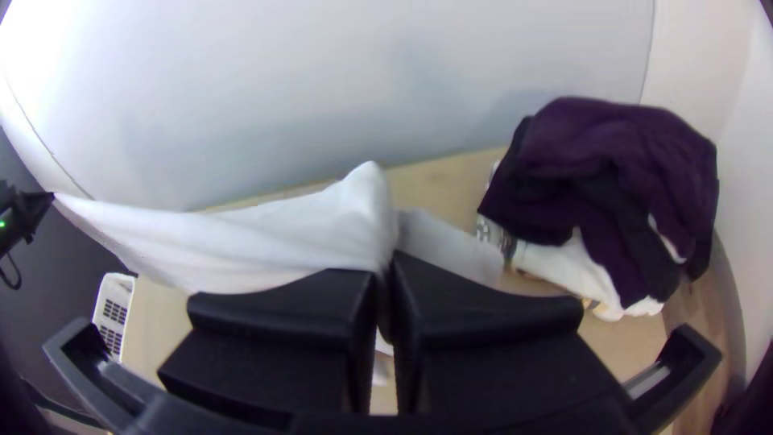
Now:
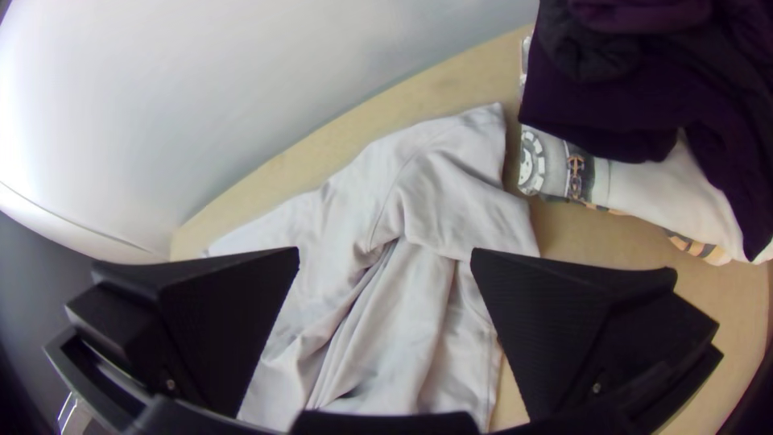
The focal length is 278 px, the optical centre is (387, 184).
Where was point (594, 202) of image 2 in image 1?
[514, 265]
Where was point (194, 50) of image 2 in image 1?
[262, 84]
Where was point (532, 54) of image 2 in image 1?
[495, 175]
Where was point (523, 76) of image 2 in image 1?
[487, 186]
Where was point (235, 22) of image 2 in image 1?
[303, 80]
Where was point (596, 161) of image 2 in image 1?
[518, 241]
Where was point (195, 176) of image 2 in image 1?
[208, 180]
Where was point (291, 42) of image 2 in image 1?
[336, 110]
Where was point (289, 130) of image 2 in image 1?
[306, 173]
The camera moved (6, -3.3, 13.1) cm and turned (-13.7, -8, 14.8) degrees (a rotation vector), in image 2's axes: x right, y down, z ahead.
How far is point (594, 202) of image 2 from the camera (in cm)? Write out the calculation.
In image 1: (514, 265)
Lens distortion: too large to triangulate
Depth ~ 15.8 cm
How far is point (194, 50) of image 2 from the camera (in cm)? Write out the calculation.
In image 1: (262, 84)
Lens distortion: too large to triangulate
Depth ~ 29.1 cm
